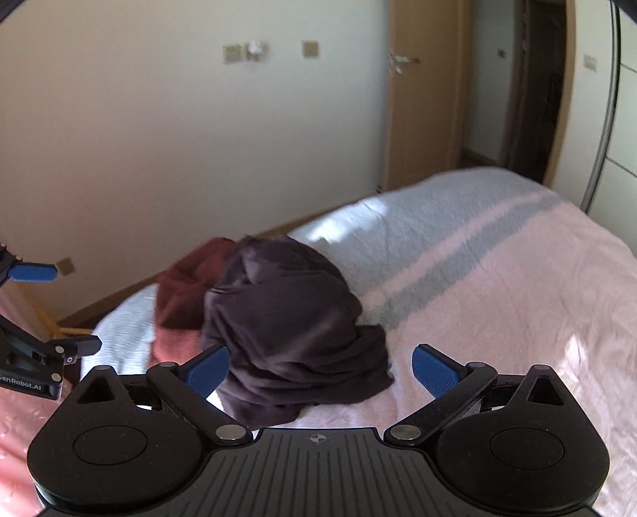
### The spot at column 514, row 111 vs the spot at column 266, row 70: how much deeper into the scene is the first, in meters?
Around 0.95 m.

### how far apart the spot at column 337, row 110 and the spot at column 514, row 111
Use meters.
Around 2.10 m.

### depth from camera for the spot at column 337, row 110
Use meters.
Around 1.42 m.

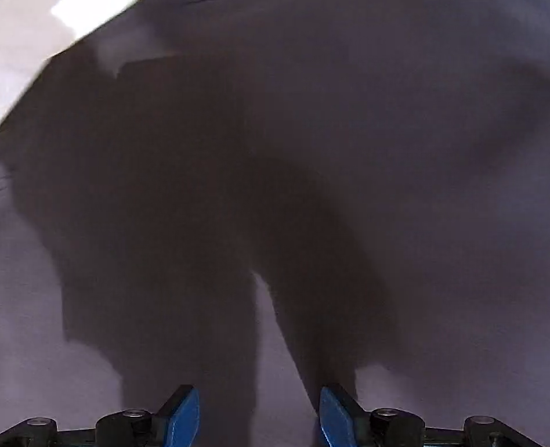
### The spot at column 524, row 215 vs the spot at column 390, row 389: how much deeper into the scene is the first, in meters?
Around 0.03 m.

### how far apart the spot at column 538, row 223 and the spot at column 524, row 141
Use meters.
Around 0.04 m.

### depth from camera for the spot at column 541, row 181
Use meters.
Around 0.16 m.

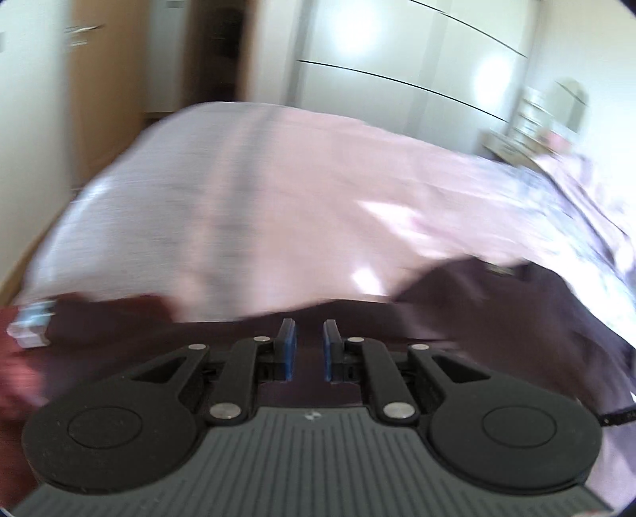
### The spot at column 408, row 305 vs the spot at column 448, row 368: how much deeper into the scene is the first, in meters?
Around 0.31 m.

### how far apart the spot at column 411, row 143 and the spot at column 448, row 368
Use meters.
Around 1.10 m.

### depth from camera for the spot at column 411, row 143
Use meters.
Around 1.02 m.

